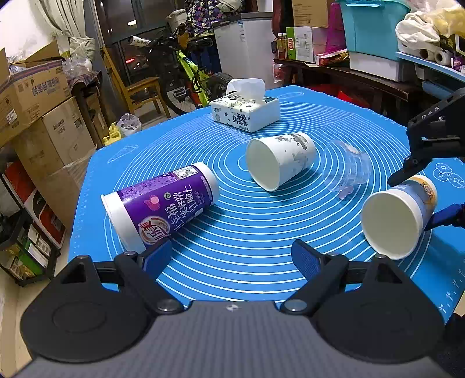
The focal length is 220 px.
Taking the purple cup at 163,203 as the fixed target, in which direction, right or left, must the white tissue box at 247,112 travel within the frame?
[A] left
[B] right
A

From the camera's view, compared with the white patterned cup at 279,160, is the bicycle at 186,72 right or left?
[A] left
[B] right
A

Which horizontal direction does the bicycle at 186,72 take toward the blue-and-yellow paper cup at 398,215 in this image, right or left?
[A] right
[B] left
A

